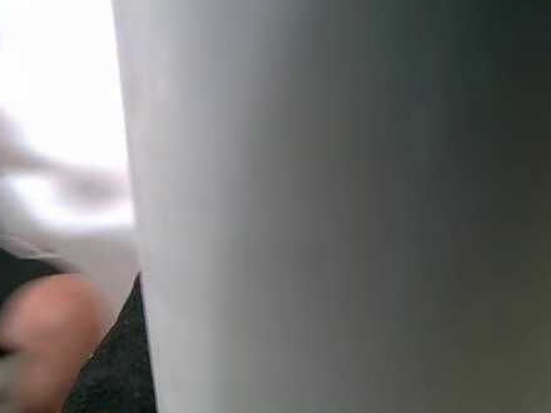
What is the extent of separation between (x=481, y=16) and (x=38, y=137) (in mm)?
917

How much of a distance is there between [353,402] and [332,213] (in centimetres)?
2.3

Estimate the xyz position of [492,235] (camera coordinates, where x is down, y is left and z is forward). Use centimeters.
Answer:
(0.3, -2.1, 4.9)

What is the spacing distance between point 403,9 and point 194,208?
2.9cm

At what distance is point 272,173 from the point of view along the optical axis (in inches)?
1.98

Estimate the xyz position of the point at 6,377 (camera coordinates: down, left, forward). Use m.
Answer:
(0.282, 0.444, 0.798)

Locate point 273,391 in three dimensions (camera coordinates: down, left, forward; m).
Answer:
(0.022, 0.000, 0.059)

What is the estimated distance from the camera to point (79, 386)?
0.063 metres

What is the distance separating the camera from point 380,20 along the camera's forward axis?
44 millimetres

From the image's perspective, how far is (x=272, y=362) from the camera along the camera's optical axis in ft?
0.189

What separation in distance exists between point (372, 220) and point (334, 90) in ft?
0.043

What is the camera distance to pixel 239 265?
2.17 inches

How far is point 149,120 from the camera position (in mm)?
56

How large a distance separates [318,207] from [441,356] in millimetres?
21

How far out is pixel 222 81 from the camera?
0.161 feet

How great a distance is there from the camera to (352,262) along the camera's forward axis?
0.169 ft

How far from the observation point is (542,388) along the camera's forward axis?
5.8cm

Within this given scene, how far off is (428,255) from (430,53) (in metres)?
0.019
